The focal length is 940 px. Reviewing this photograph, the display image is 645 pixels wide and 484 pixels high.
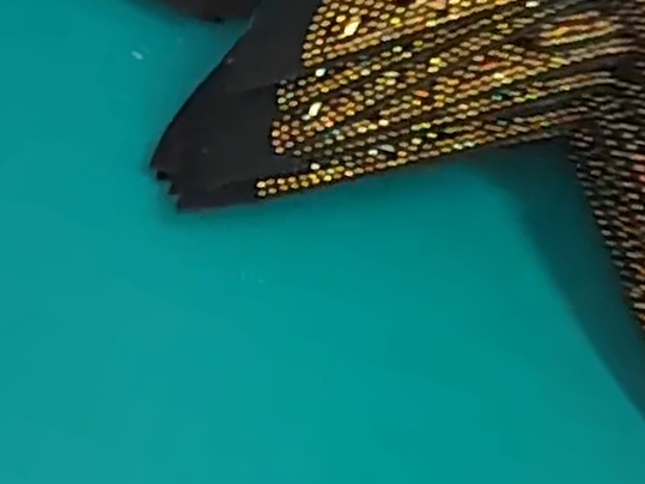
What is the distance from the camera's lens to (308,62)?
11.44 inches

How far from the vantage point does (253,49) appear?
304 millimetres

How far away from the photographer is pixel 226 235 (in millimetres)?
309

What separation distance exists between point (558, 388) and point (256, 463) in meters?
0.099

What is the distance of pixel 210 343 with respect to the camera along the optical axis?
0.309 m

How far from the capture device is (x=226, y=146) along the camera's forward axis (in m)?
0.302

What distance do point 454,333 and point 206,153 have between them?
0.100 m

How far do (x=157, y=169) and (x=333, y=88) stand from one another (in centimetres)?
7.1

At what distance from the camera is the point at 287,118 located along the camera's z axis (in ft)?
0.970

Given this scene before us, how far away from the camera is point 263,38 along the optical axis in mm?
302

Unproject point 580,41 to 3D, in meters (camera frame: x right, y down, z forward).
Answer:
(0.076, -0.060, 0.281)

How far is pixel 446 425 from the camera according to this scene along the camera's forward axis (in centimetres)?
31.4

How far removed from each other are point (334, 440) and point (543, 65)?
13.6cm

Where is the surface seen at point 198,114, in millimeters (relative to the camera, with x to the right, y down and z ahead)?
(-43, -44, 315)

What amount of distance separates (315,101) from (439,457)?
121 mm

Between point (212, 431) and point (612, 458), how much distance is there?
0.124 metres

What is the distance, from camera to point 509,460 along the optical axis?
310 millimetres

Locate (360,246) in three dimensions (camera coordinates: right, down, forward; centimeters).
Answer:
(1.2, 0.1, 31.6)
